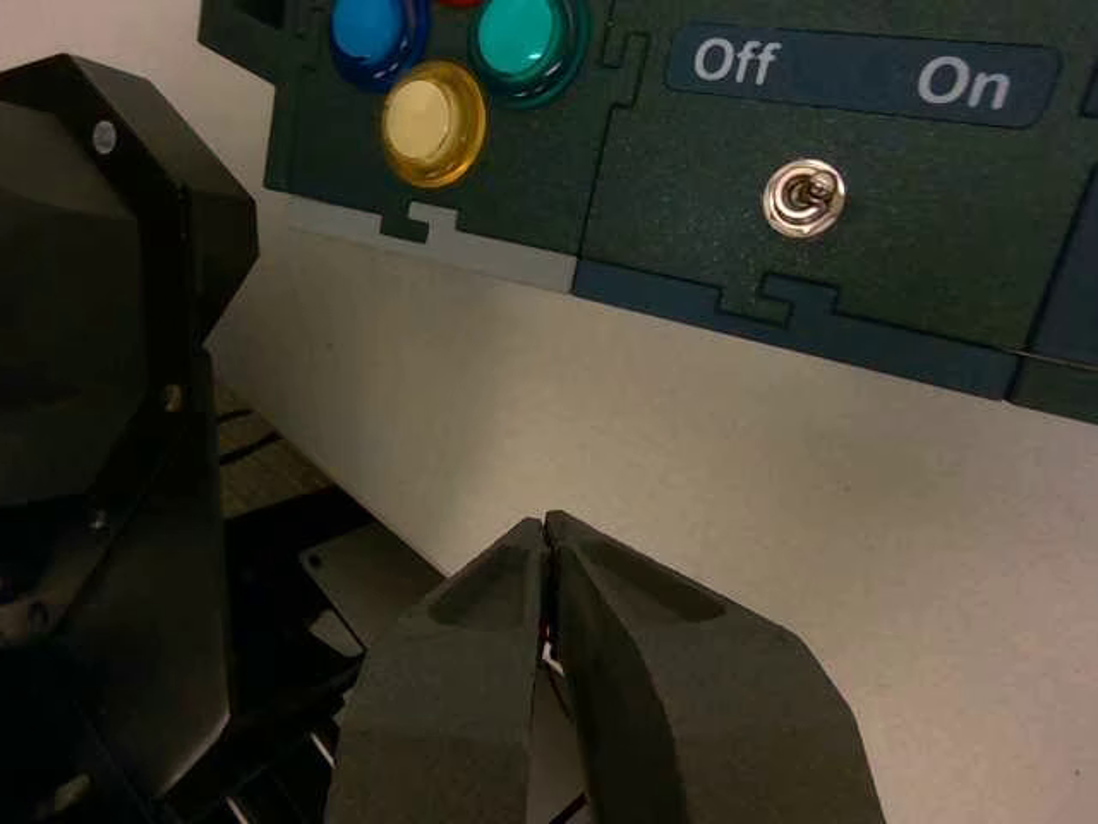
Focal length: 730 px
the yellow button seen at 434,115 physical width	3 centimeters
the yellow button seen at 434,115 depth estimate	19 centimeters
